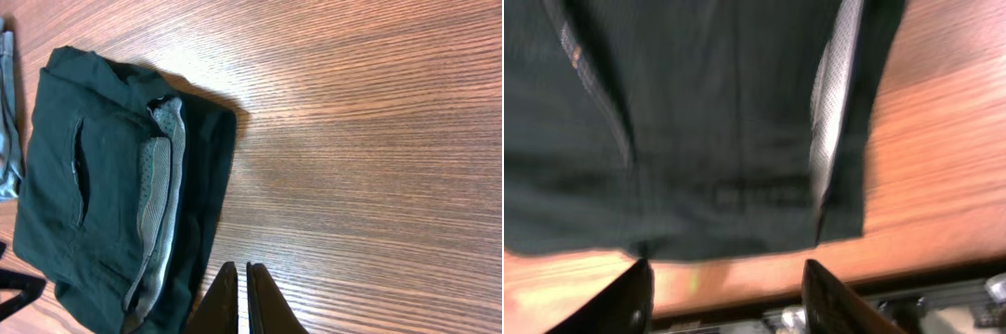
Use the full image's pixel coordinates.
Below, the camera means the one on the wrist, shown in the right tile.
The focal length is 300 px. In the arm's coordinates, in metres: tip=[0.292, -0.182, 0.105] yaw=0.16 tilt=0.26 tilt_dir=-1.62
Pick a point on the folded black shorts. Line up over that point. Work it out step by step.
Folded black shorts: at (665, 139)
Where the gripper would land: (740, 97)
Gap right in the picture ≈ -0.050 m
Gap up in the picture ≈ -0.034 m
Picture right, in the arm's axes = (cos(yaw), sin(yaw)) = (cos(0.16), sin(0.16)) = (0.987, 0.159)
Picture up, in the arm's axes = (-sin(yaw), cos(yaw)) = (-0.159, 0.987)
Move = gap right × picture right + gap up × picture up = -0.050 × (0.987, 0.159) + (-0.034) × (-0.159, 0.987) = (-0.044, -0.042) m
New position = tip + move = (0.292, -0.182) + (-0.044, -0.042) = (0.248, -0.224) m
Distance to move = √((-0.044)² + (-0.042)²) = 0.061 m
Lined up before the move (within 0.02 m)? 0.061 ≥ 0.02, so no
